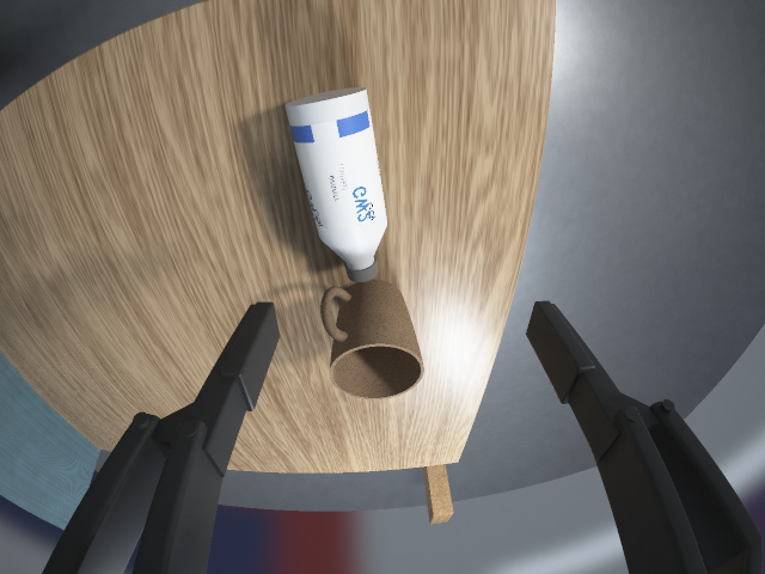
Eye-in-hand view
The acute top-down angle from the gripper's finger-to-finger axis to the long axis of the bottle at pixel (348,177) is 82 degrees.
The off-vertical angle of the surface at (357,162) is 57 degrees.
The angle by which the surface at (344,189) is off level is 6 degrees.
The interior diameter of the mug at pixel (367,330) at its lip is 83 mm.
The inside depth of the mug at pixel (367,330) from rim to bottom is 98 mm.
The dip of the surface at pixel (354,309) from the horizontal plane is 84 degrees.
